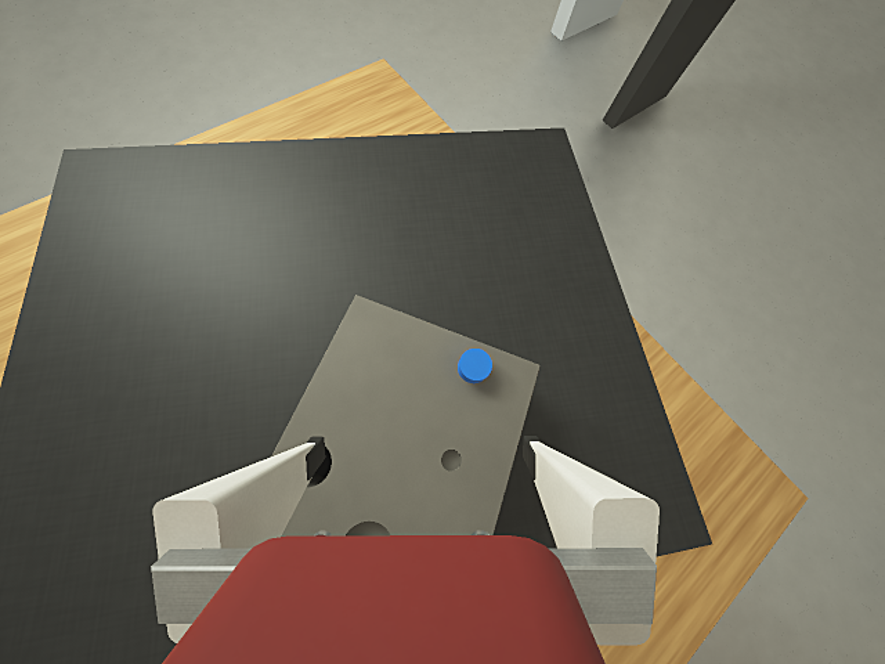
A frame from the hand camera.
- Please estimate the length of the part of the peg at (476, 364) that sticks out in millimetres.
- approx. 11mm
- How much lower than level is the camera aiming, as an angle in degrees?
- approx. 70°
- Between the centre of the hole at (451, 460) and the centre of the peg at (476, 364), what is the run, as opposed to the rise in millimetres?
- approx. 61mm
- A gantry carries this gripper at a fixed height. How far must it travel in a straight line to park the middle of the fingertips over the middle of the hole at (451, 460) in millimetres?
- approx. 21mm
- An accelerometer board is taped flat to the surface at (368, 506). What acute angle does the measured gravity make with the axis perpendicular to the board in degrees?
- approx. 0°
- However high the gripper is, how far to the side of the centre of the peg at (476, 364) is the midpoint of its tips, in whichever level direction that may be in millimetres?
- approx. 62mm
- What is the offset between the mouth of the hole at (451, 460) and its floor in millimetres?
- approx. 4mm
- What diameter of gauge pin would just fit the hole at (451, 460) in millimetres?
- approx. 13mm
